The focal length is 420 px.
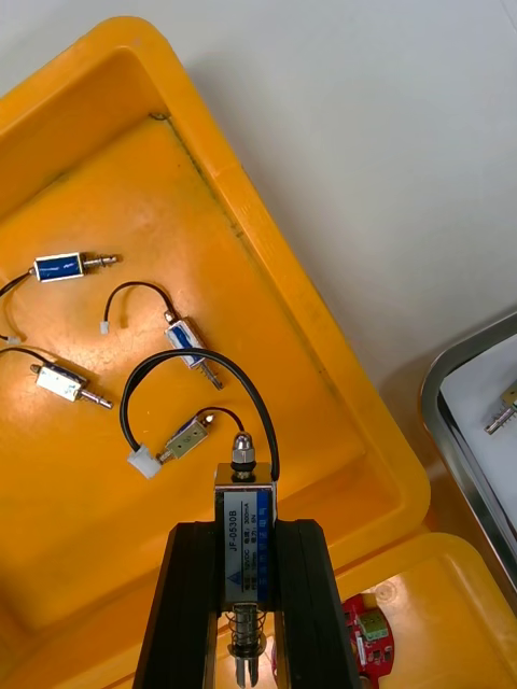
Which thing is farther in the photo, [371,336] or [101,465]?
[101,465]

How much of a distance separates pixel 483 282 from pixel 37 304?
30.0cm

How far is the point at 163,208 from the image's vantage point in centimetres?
27.8

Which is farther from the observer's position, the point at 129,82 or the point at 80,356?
the point at 80,356

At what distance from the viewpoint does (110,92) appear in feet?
0.745

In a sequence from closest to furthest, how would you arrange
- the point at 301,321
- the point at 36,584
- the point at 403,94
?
the point at 301,321
the point at 403,94
the point at 36,584

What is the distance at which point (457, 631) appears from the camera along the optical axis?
1.006 feet

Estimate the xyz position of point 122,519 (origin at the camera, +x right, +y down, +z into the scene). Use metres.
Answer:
(-0.093, 0.137, 0.310)

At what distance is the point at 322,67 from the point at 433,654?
1.370 feet

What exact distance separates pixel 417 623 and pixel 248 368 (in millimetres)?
227

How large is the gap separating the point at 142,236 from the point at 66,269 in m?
0.054

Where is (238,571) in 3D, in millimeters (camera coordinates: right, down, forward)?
(-2, 56, 99)

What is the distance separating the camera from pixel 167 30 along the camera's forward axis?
268mm

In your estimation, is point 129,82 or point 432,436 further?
point 432,436

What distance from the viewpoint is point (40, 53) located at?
27.3cm

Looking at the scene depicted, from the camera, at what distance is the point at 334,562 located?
23.5 centimetres

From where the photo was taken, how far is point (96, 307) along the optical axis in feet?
0.949

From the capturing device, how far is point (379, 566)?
233mm

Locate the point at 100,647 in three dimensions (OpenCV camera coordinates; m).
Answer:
(-0.095, 0.201, 0.268)

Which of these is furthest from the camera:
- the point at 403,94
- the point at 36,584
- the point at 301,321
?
the point at 36,584

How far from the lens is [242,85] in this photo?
26.9 centimetres

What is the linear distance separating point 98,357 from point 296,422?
0.474 feet

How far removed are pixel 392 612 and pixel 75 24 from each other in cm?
46.0
